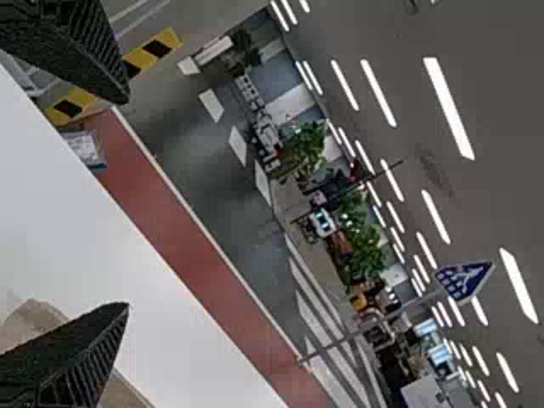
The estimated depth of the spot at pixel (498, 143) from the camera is 3.5 metres.
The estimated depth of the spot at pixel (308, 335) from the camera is 4.4 metres.
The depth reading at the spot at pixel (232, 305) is 2.8 metres.
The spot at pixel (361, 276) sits 10.3 metres from the camera.
